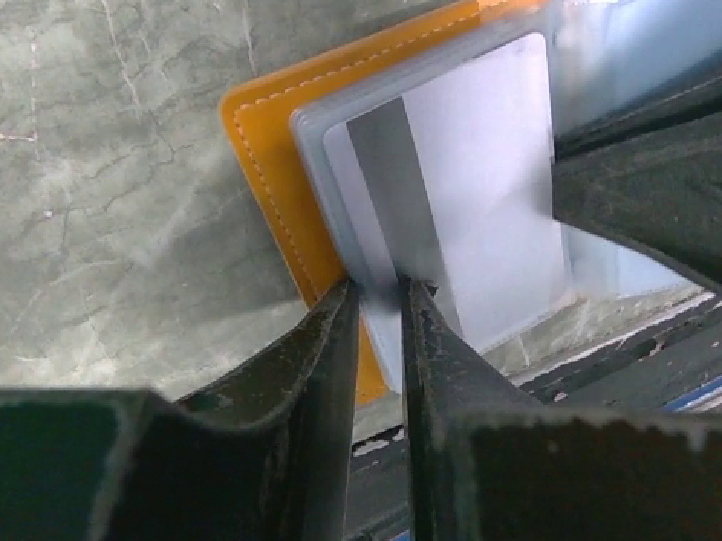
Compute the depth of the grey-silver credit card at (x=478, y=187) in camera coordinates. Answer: 14.2 centimetres
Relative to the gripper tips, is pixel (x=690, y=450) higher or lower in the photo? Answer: Lower
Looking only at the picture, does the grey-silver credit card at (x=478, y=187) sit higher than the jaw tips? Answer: Yes
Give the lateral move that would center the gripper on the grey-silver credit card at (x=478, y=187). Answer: Right by 1.5 centimetres
